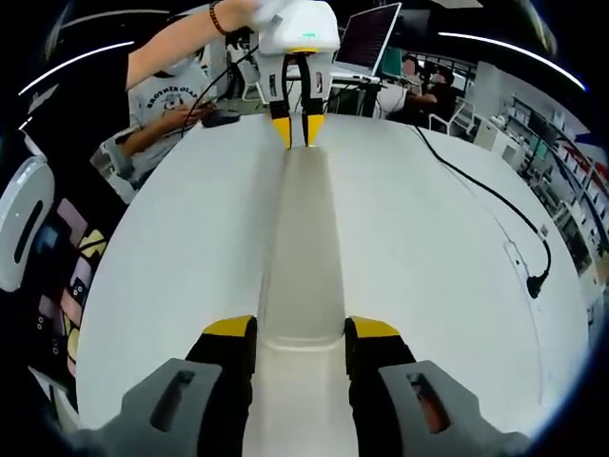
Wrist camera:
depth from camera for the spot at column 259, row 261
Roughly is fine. 17 centimeters.
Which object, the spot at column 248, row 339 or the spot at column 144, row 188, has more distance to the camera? The spot at column 144, row 188.
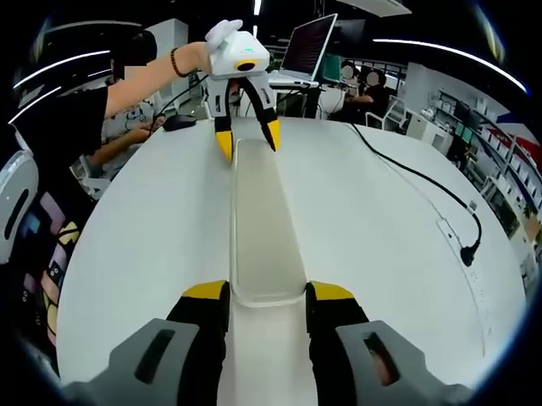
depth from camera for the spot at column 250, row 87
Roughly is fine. 23 centimeters.
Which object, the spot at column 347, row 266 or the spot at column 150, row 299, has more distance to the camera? The spot at column 347, row 266.
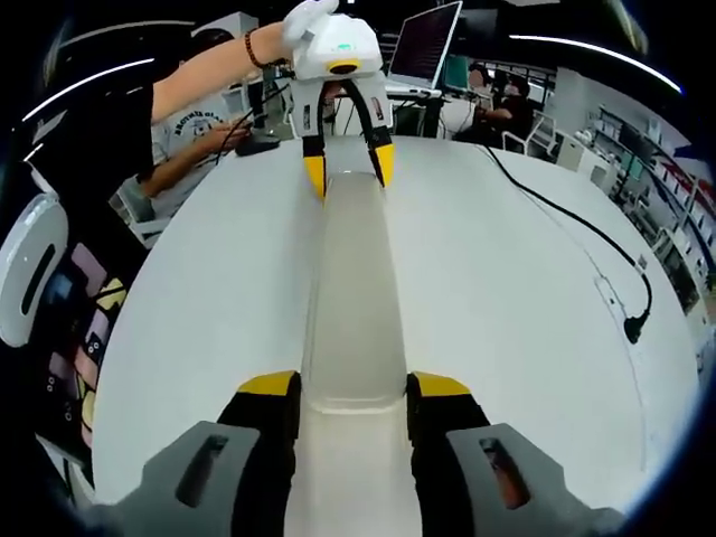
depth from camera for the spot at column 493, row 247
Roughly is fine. 22 centimeters.
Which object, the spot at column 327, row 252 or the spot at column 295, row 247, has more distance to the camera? The spot at column 295, row 247.
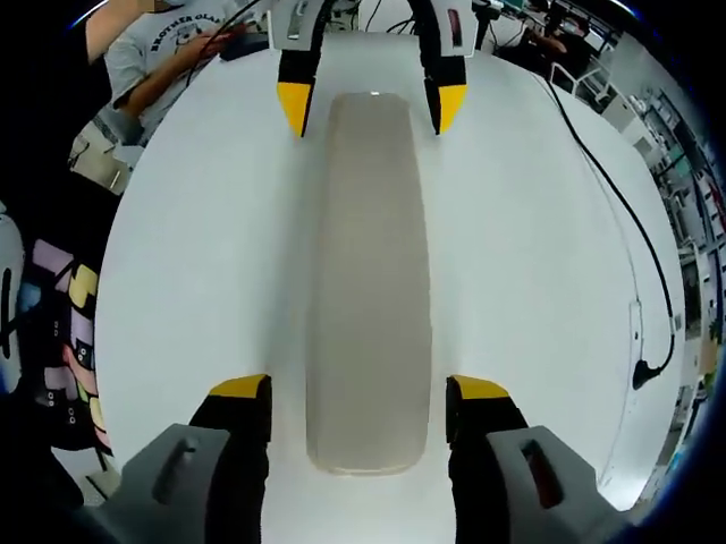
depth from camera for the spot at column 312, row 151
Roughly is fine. 16 centimeters.
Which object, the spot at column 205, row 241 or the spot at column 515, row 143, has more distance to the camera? The spot at column 515, row 143.
